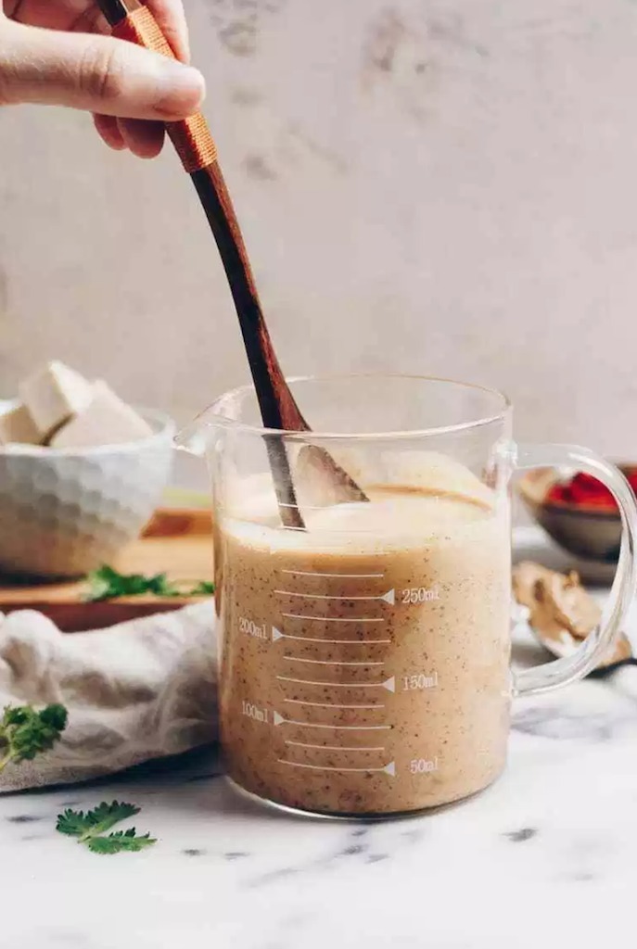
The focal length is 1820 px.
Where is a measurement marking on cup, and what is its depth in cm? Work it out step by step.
Location: (345, 685)
Edges: (276, 676), (395, 686)
Size in pixels = √((395 - 276)² + (686 - 676)²) = 119 px
Physical size ≈ 3.1 cm
Distance from the camera = focal length × physical size / size in pixels = 1820 × 3.1 / 119 = 47.4 cm
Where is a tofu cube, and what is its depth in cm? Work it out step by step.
Location: (102, 423)
Edges: (51, 438), (140, 415)
Size in pixels = √((140 - 51)² + (438 - 415)²) = 92 px
Physical size ≈ 3.2 cm
Distance from the camera = focal length × physical size / size in pixels = 1820 × 3.2 / 92 = 63.3 cm
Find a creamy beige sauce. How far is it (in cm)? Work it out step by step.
Location: (366, 649)
Edges: (326, 812), (403, 489)
Size in pixels = √((403 - 326)² + (812 - 489)²) = 332 px
Physical size ≈ 8.8 cm
Distance from the camera = focal length × physical size / size in pixels = 1820 × 8.8 / 332 = 48.2 cm
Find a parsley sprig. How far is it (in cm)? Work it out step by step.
Location: (137, 586)
Edges: (87, 583), (213, 588)
Size in pixels = √((213 - 87)² + (588 - 583)²) = 126 px
Physical size ≈ 4.2 cm
Distance from the camera = focal length × physical size / size in pixels = 1820 × 4.2 / 126 = 60.7 cm
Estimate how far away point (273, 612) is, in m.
0.48
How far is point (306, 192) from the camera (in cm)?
73.1
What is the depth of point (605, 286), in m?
0.74
